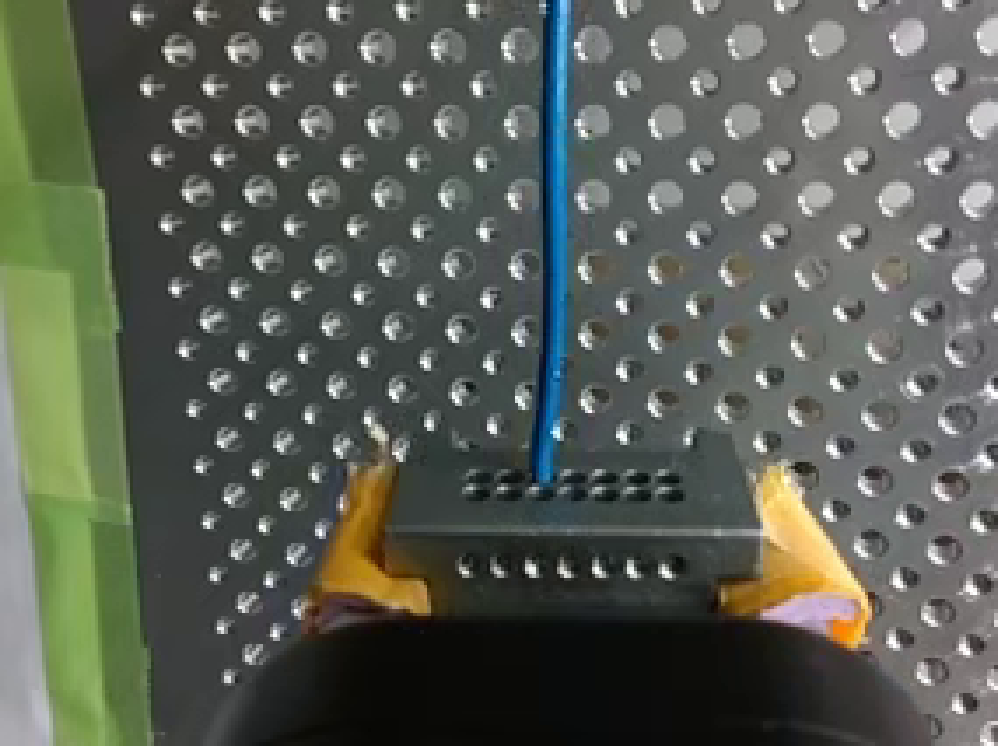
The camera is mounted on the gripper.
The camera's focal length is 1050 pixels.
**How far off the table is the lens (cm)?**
The camera is at 28.6 cm.

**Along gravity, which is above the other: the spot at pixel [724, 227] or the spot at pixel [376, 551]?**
The spot at pixel [376, 551] is higher.

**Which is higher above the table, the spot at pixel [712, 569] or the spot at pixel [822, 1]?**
It's the spot at pixel [712, 569].

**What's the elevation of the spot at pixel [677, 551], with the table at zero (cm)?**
It's 18.5 cm up.

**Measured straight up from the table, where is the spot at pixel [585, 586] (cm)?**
It's 18.7 cm up.

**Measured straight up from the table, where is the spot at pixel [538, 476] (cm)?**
Its height is 17.9 cm.

